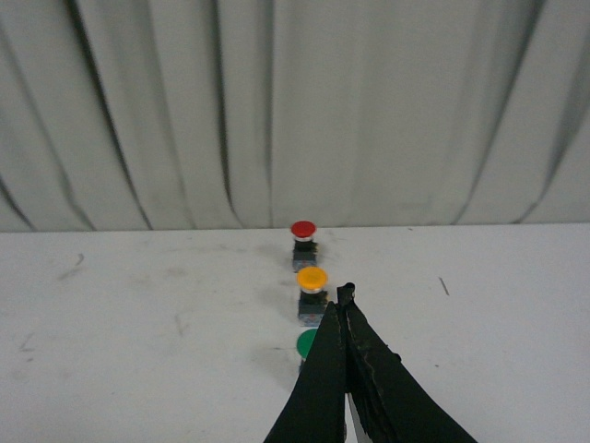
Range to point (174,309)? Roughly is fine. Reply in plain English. Relative to the camera, point (174,309) sits at a depth of 52 cm.
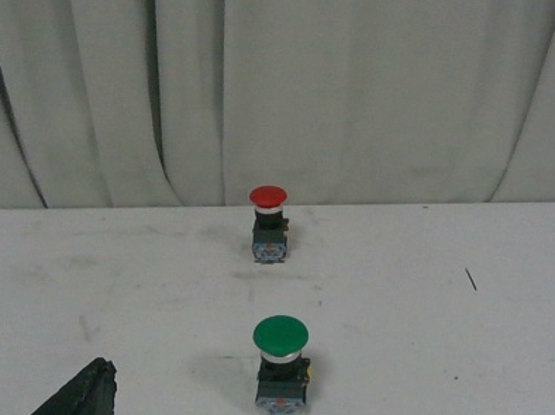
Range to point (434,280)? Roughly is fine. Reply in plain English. Relative to the camera, point (434,280) sits at a depth of 56 cm.
